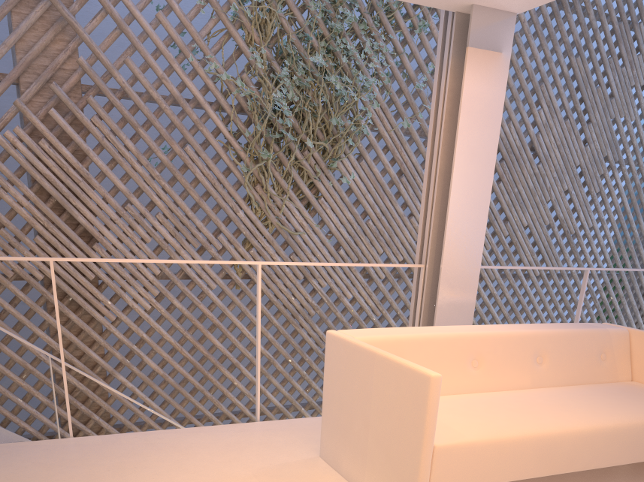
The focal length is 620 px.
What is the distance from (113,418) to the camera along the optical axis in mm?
3132

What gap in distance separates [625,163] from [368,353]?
417cm

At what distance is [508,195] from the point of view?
433 cm

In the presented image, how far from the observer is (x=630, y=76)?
15.7 feet

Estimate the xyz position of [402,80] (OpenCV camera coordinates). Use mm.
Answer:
(427, -789, 3844)

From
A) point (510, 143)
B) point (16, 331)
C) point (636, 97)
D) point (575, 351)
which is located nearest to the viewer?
point (575, 351)

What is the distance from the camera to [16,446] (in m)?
1.60

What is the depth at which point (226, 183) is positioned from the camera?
3.35 meters

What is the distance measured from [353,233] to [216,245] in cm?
82

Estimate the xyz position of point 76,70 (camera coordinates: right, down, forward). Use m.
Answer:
(-1.05, -0.68, 3.09)

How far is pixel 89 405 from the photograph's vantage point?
10.1ft

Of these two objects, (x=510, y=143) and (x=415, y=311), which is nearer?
(x=415, y=311)

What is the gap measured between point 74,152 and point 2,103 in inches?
58.9

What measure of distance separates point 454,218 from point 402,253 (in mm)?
1884

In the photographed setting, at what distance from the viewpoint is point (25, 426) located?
9.39 feet

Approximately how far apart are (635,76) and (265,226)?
112 inches

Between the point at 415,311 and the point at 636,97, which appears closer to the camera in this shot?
the point at 415,311

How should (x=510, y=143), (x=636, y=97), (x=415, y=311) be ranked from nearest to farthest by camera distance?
(x=415, y=311) < (x=510, y=143) < (x=636, y=97)

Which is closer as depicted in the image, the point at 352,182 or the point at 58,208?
the point at 58,208

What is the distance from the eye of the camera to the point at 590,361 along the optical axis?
181 centimetres

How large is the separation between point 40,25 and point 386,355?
7.79 ft

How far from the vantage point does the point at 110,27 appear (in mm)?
4523

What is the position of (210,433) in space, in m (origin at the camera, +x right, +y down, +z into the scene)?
(-0.33, 0.54, 1.78)
